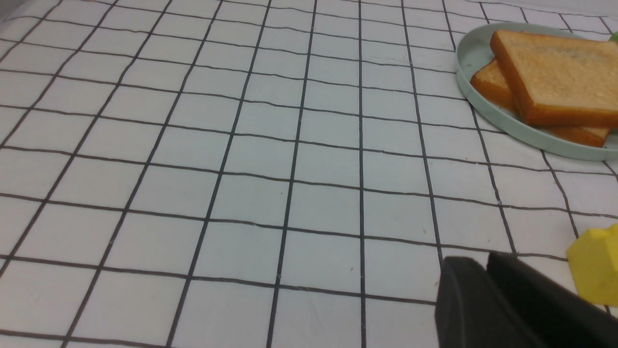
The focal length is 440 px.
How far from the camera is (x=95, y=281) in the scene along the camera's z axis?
0.760 ft

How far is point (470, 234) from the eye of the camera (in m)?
0.28

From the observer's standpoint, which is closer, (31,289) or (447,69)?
(31,289)

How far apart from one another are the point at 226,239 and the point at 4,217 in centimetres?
12.7

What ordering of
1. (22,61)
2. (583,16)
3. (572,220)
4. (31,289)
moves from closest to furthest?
(31,289) → (572,220) → (22,61) → (583,16)

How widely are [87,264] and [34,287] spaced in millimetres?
26

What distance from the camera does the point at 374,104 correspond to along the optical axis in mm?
361

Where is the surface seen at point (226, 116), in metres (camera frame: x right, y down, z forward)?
(-0.065, -0.048, 0.332)

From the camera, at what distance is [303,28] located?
43.0 centimetres

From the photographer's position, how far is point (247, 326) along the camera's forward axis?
0.22 metres

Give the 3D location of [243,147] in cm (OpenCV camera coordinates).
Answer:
(-4.9, -2.3, 31.1)

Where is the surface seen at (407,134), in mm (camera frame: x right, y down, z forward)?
(75, -35, 340)

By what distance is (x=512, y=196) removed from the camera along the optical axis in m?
0.31

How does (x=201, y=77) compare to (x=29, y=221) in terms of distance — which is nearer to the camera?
(x=29, y=221)

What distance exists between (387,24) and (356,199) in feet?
0.80

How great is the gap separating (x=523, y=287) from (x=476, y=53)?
375mm

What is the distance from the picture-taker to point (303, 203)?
282 mm

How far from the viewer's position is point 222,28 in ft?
1.36

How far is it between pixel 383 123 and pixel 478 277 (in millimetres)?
254

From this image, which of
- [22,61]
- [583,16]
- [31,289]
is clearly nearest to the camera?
[31,289]

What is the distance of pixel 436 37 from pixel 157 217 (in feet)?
1.09

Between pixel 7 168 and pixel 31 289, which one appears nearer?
pixel 31 289

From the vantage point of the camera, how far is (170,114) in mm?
326
